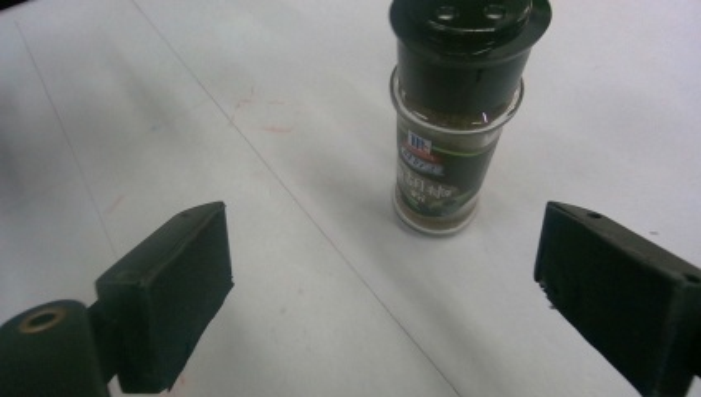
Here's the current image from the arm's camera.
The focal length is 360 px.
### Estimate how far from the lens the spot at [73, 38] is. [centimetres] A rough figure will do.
About 29 centimetres

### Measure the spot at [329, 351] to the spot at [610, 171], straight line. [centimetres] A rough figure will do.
About 16 centimetres

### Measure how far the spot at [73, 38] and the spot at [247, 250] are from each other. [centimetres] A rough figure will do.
About 26 centimetres

